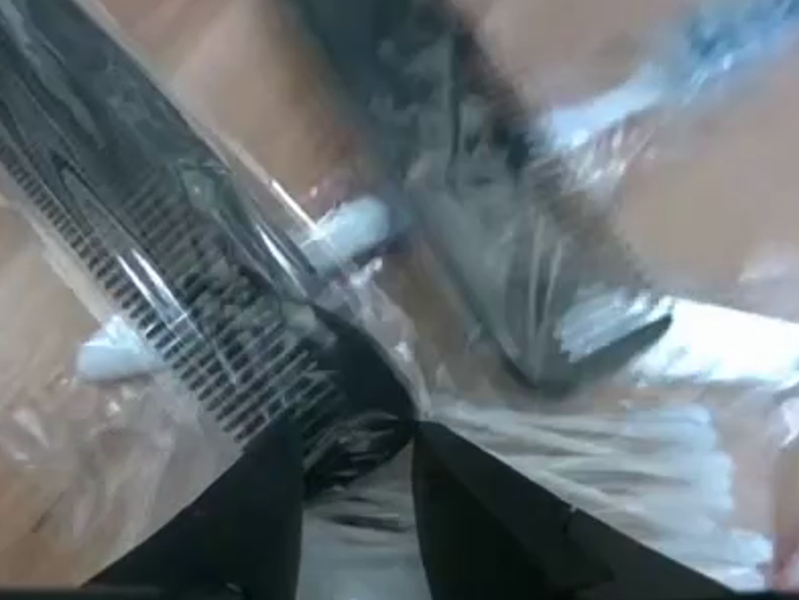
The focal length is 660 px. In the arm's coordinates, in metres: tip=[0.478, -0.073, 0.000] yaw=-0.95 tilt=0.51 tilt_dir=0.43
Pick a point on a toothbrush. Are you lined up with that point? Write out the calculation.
Toothbrush: at (741, 31)
Spot straight below the gripper: (360, 450)
Error right in the image ≈ 0.081 m
Error up in the image ≈ 0.084 m
Image right, in the arm's axes = (cos(yaw), sin(yaw)) = (cos(-0.95), sin(-0.95)) = (0.582, -0.813)
Image up, in the arm's axes = (-sin(yaw), cos(yaw)) = (0.813, 0.582)
Move = error right × image right + error up × image up = 0.081 × (0.582, -0.813) + 0.084 × (0.813, 0.582) = (0.115, -0.017) m
New position = tip + move = (0.478, -0.073) + (0.115, -0.017) = (0.593, -0.090) m
Distance to move = √(0.115² + (-0.017)²) = 0.116 m
Lined up (within 0.02 m)? 0.116 ≥ 0.02, so no
